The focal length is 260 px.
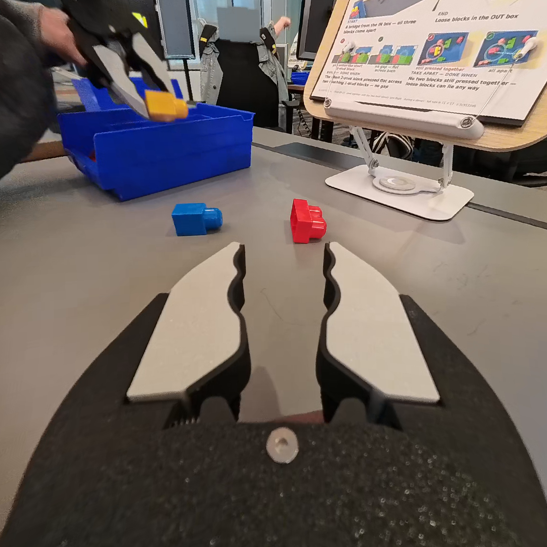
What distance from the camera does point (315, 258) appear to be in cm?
30.3

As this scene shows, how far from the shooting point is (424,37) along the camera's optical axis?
308 millimetres

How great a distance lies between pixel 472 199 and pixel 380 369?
1.637 feet

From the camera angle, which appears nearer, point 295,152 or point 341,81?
point 341,81

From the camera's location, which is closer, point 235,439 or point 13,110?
point 235,439

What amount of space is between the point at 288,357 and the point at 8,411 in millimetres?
186

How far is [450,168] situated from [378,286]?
39.8cm

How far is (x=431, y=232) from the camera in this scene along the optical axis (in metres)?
0.344

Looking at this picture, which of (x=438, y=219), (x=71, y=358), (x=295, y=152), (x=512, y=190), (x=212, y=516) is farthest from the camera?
(x=295, y=152)

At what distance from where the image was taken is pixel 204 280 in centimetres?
10.0

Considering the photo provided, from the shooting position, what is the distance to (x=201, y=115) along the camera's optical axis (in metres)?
0.618

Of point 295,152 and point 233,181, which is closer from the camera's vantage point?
point 233,181

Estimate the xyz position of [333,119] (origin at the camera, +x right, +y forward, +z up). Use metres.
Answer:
(0.094, 0.396, 0.241)

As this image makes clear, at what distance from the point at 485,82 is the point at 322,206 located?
23.4cm

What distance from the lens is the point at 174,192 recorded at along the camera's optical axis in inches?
17.87

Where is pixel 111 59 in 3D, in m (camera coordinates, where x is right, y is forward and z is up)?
(-0.218, 0.355, 0.291)

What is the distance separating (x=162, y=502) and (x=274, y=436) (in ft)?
0.067

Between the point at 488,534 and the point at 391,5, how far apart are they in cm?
51.4

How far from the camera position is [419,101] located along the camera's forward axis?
0.310m

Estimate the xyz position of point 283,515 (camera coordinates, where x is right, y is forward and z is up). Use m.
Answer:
(0.002, 0.042, -0.038)

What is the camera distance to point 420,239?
1.087ft

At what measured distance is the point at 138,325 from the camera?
0.268 ft

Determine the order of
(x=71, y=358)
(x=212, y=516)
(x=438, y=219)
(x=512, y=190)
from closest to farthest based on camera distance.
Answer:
(x=212, y=516) < (x=71, y=358) < (x=438, y=219) < (x=512, y=190)
